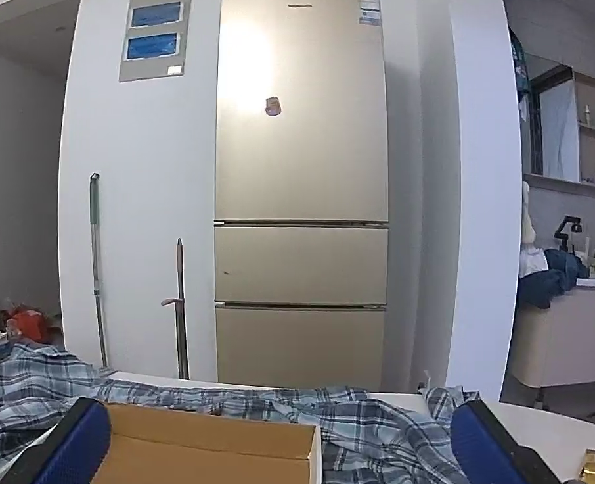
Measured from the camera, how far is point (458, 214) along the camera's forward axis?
1.28 metres

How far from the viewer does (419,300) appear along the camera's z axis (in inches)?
66.43

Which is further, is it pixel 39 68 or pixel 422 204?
pixel 39 68

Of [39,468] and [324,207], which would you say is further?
[324,207]

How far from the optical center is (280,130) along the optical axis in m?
1.19

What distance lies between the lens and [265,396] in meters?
0.50

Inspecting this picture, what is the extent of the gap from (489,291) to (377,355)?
455 millimetres

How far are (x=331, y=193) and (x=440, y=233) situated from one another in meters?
0.52

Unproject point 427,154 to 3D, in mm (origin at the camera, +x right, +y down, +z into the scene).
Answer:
(547, -377, 1623)

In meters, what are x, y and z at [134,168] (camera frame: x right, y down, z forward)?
(-0.734, -0.346, 1.712)

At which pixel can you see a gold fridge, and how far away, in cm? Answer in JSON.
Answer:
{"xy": [300, 188], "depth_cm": 119.5}

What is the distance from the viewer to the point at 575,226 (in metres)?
1.46

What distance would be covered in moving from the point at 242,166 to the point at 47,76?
310.0cm

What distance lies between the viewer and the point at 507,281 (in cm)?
125.8

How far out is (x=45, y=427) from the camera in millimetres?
350

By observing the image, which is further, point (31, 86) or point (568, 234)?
point (31, 86)

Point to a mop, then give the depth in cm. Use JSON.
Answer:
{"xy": [96, 266], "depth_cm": 172.9}

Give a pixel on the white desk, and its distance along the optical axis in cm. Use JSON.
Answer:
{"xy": [574, 430], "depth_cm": 38.2}

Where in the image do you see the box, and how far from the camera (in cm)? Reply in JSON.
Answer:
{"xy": [213, 483], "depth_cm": 30.7}

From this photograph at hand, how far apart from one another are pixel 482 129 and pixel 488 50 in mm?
312

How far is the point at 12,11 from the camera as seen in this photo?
1.86 meters
